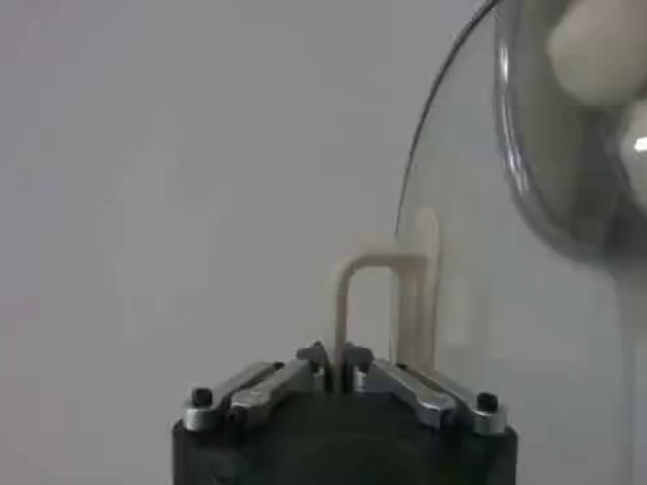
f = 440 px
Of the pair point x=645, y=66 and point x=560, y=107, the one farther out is point x=560, y=107.
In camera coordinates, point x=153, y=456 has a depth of 55 cm.
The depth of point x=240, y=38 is 50 cm.
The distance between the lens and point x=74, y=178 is 53 cm.
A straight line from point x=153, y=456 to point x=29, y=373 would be 20 cm long.
